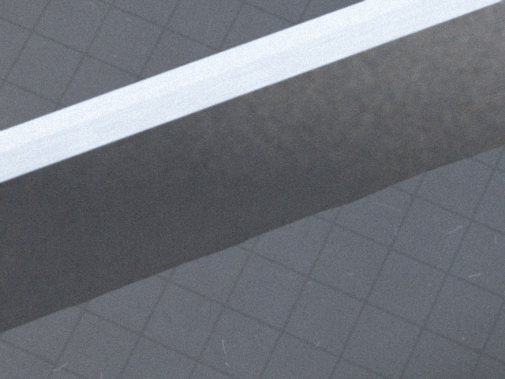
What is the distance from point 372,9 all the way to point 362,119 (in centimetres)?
6.2

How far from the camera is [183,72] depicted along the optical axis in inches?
24.39

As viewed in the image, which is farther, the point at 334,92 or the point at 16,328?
the point at 16,328

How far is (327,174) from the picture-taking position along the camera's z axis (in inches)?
28.16

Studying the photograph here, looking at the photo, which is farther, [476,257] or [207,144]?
[476,257]

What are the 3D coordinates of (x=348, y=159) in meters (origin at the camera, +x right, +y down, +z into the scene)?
(0.037, -0.011, 0.709)

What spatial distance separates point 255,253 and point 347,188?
240 mm

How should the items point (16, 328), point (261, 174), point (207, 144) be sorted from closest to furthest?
point (207, 144) → point (261, 174) → point (16, 328)

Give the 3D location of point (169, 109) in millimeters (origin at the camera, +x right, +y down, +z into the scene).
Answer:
(-28, -27, 614)

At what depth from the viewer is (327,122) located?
66.9 cm

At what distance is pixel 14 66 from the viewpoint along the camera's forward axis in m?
1.009

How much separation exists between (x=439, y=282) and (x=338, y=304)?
0.179 feet

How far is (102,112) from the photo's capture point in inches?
24.10

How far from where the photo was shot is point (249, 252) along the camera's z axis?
0.971m

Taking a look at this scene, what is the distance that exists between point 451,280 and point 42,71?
25.0 cm

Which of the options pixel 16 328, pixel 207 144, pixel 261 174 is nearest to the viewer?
pixel 207 144

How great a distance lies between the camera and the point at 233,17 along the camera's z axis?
1020 mm

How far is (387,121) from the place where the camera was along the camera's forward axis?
0.690 m

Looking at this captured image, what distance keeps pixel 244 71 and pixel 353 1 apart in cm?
41.5

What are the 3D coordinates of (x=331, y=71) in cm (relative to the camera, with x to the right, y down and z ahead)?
(2.7, -4.0, 62.9)

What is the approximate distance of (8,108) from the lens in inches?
39.36

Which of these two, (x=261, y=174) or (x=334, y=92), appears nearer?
(x=334, y=92)

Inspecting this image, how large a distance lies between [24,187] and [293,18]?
1.393 ft
